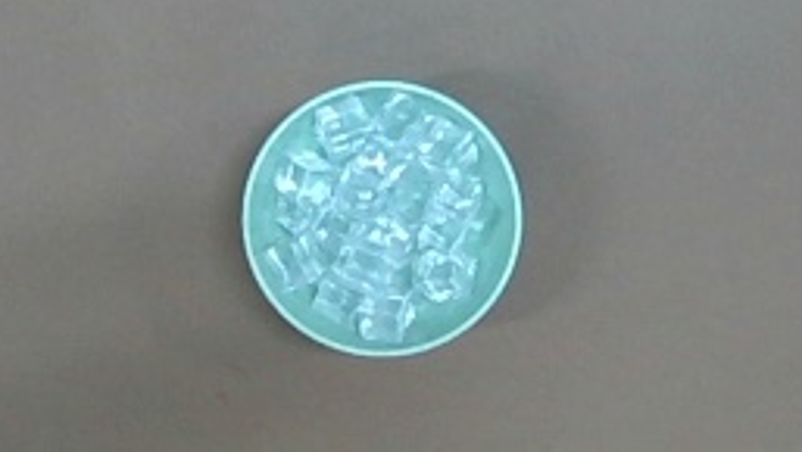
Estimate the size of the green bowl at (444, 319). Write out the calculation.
Physical size ≈ 13.2 cm
Edges: (244, 219), (519, 219)
Apparent size = 519 - 244 = 275 px
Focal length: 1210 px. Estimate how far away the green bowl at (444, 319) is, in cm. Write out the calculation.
Distance from the camera = focal length * physical size / apparent size = 1210 * 13.2 / 275 = 58.1 cm
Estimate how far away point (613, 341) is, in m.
0.633
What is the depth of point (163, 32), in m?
0.623
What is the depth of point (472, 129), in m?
0.577
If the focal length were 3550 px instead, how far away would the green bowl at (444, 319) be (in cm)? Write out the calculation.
Distance from the camera = focal length * physical size / apparent size = 3550 * 13.2 / 275 = 170.4 cm
